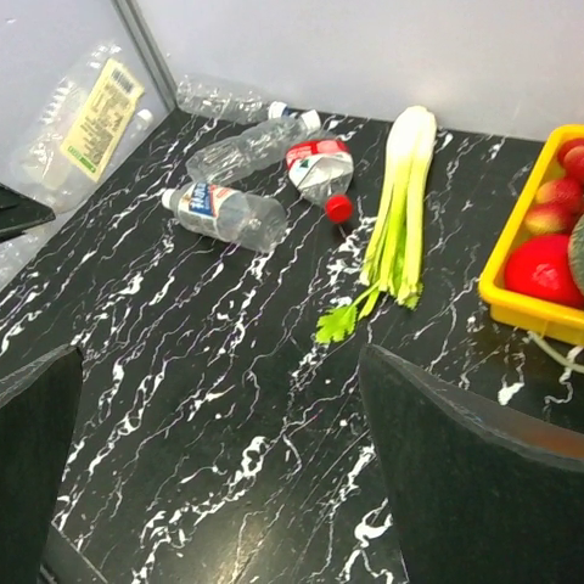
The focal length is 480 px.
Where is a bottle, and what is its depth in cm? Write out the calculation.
Position in the image: (231, 215)
Edges: (217, 238), (229, 189)
Apparent size = sqrt((229 - 217)^2 + (238 - 189)^2) = 50 px
Actual size ≈ 6.6 cm
Distance from the camera = focal length * actual size / apparent size = 480 * 6.6 / 50 = 63.4 cm
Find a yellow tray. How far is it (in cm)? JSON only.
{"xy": [570, 325], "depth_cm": 40.8}
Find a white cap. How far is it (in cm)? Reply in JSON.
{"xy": [310, 118], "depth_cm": 70.9}
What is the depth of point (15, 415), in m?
0.101
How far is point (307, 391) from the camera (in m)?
0.511
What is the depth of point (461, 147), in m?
0.635
